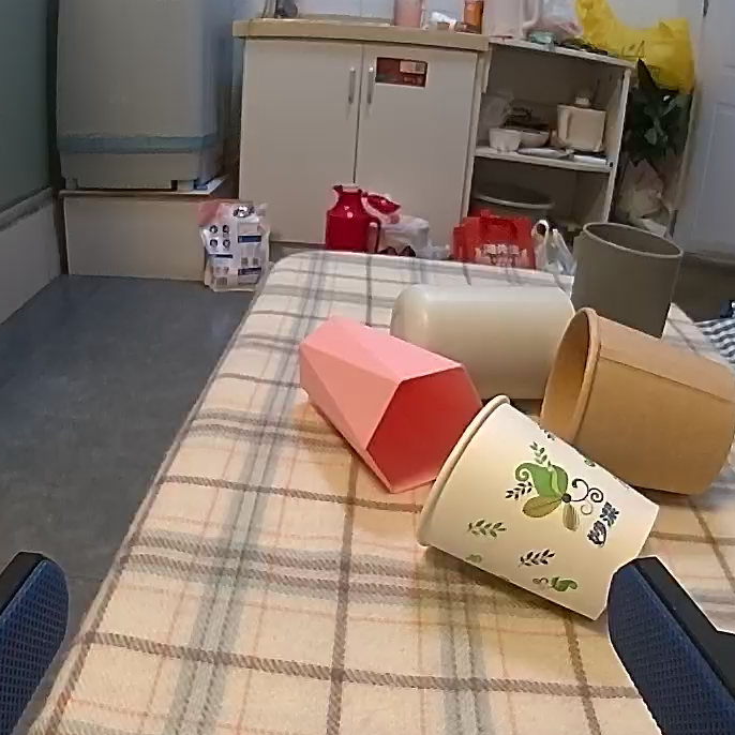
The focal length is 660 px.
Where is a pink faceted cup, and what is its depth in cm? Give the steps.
Location: (387, 395)
Opposite edges: (338, 434), (433, 352)
Span in the image = √((433 - 338)² + (434 - 352)²) = 125 px
Real span ≈ 6.0 cm
Distance = focal length · real span / span in the image = 660 · 6.0 / 125 = 31.7 cm
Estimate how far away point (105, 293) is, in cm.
187.0
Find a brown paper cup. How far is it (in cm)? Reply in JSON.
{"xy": [639, 401], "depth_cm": 28.7}
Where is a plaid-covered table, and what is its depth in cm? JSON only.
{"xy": [339, 711], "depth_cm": 20.6}
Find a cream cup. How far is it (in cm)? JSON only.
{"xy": [483, 326], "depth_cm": 36.7}
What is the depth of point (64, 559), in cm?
92.3
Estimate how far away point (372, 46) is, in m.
1.76
